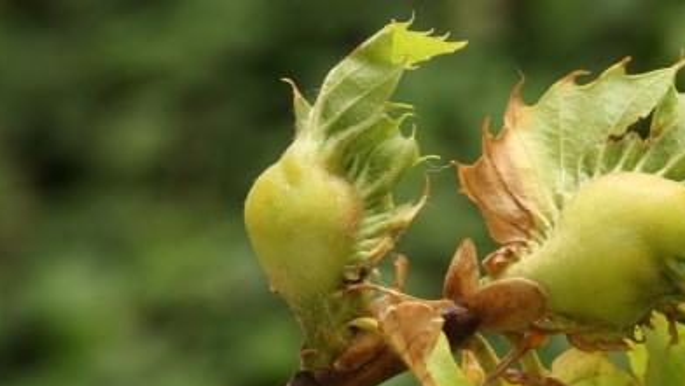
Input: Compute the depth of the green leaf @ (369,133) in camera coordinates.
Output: 21.2 centimetres
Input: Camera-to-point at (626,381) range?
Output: 22.6 centimetres
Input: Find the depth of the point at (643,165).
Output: 21.5 centimetres
